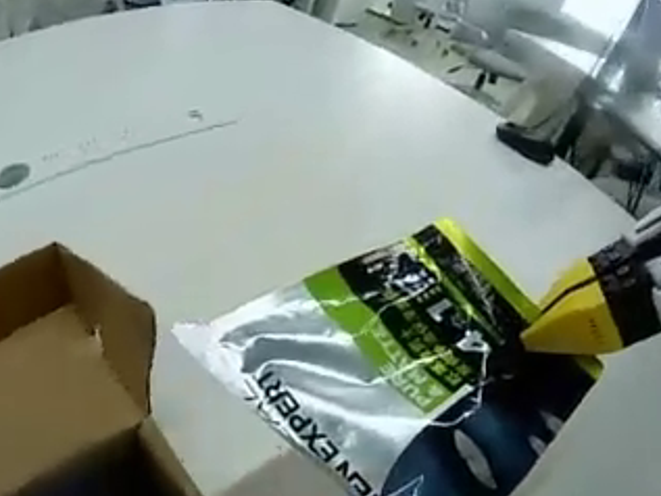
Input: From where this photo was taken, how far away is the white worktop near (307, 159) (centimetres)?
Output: 44.0 centimetres
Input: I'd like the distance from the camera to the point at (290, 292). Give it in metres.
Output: 0.175 metres
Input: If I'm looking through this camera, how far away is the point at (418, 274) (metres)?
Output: 0.202 metres
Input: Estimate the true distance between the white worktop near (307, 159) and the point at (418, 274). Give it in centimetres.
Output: 26.8 centimetres
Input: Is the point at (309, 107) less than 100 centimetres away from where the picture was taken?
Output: Yes
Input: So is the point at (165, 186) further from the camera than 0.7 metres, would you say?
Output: No
